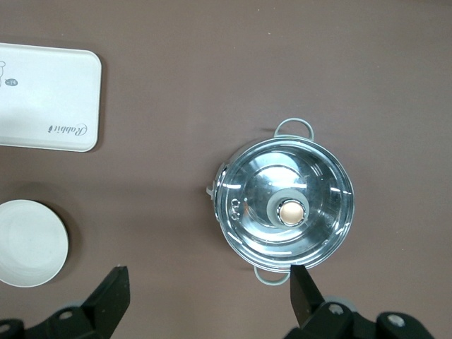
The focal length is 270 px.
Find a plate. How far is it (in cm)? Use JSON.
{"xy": [28, 242], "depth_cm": 62.0}
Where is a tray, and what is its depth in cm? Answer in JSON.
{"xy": [42, 99], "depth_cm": 60.1}
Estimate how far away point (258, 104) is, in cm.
59.9
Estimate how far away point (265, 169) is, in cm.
57.4
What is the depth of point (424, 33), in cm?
58.3
